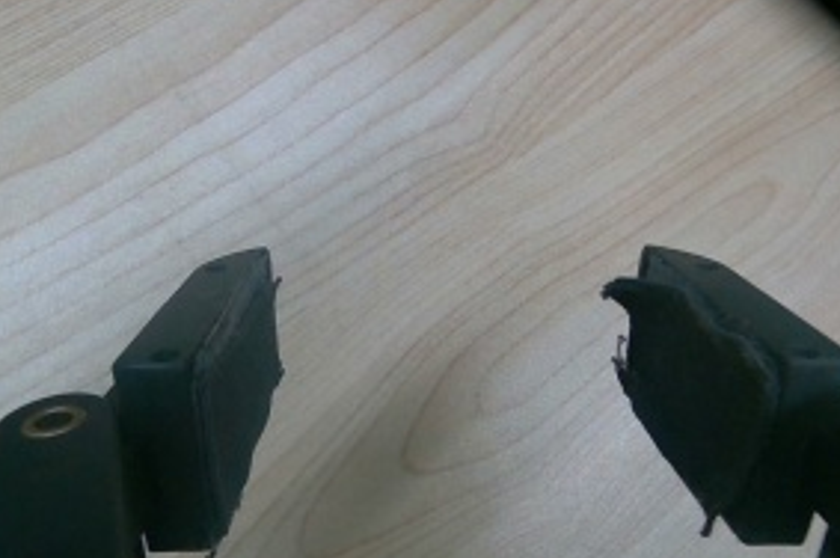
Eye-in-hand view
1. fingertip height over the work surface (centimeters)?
I'd estimate 4.9 cm.
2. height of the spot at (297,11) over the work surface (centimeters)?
Its height is 0.0 cm.
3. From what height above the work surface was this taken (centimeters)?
It's 15.2 cm up.
